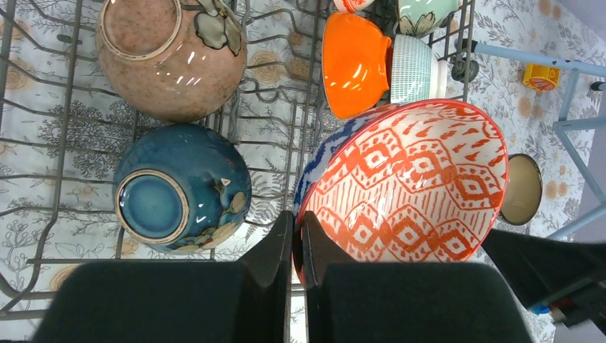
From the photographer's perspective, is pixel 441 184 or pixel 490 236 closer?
pixel 441 184

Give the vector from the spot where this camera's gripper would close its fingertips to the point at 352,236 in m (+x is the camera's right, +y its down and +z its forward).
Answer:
(0.032, 0.019, 0.041)

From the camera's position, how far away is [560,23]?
0.601m

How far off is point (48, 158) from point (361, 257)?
0.298 metres

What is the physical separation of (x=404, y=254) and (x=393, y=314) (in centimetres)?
17.1

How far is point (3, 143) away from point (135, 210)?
0.493 ft

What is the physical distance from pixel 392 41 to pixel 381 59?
44 mm

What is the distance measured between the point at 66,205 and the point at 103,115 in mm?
93

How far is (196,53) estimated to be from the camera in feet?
0.779

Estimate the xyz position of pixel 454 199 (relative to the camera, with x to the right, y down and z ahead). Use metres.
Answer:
(0.089, 0.014, 0.181)

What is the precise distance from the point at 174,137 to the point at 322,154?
16.6cm

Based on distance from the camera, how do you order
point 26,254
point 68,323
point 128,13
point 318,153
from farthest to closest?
point 26,254
point 128,13
point 318,153
point 68,323

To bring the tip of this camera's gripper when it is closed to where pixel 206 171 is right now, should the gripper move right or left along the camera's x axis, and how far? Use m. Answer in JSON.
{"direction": "left", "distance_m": 0.076}

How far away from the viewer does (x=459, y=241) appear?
0.179 meters

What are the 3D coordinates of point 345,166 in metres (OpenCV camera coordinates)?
(0.023, -0.005, 0.176)

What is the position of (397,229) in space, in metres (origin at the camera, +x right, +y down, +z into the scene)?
(0.059, 0.034, 0.194)

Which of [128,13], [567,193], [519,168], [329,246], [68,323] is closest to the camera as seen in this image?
[68,323]

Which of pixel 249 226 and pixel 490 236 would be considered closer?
pixel 490 236

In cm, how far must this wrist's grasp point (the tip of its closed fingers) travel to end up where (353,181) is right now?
4.9

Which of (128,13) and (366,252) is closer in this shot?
(366,252)

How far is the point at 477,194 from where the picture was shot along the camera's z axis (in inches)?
6.79

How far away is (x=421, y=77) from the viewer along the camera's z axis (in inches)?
13.15

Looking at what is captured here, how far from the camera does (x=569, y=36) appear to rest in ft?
2.020

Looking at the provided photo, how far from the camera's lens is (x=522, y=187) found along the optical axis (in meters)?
0.494

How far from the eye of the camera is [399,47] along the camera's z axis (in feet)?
1.096

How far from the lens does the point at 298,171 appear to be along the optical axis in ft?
1.262

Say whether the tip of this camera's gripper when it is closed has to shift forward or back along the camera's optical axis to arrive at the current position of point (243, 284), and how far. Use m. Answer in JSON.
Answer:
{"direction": "back", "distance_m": 0.113}
